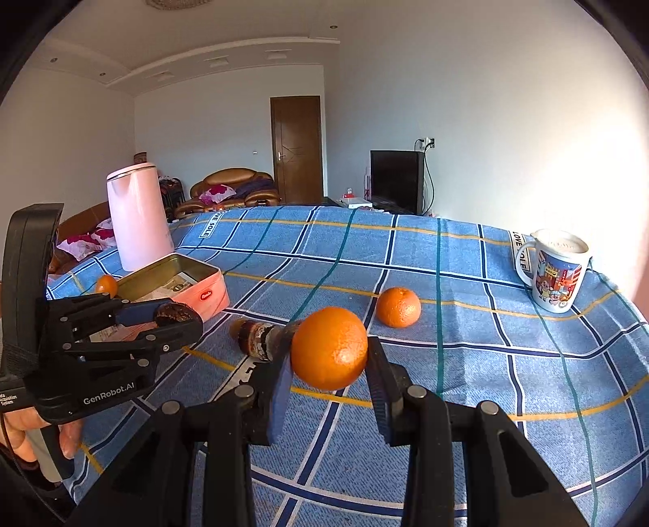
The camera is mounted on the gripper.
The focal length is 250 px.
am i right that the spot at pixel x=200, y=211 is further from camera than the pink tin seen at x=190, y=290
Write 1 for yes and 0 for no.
1
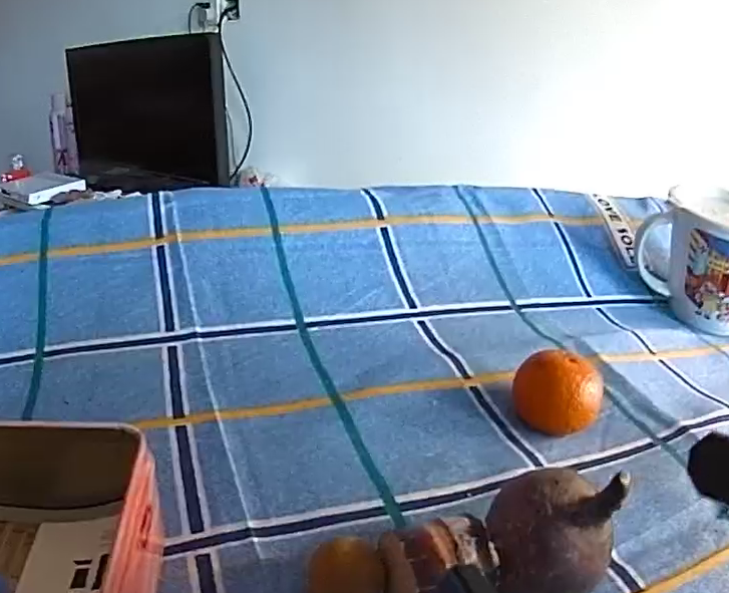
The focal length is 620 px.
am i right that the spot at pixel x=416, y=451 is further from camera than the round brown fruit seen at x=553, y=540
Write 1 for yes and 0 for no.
1
